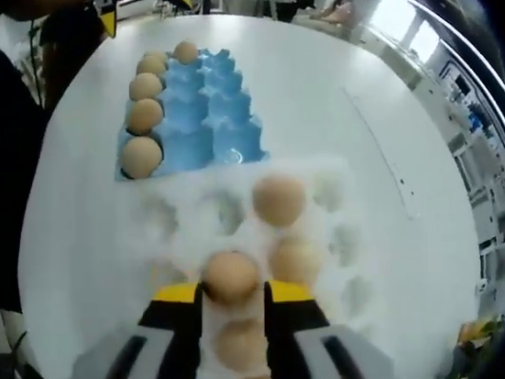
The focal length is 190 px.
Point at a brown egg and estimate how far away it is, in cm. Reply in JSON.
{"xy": [279, 195], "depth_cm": 13.7}
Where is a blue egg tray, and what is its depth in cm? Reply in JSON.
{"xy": [209, 127], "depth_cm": 17.3}
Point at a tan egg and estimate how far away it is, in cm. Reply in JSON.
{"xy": [146, 85], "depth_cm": 17.2}
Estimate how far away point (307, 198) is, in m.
0.157
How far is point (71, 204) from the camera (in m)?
0.159
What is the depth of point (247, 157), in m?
0.173
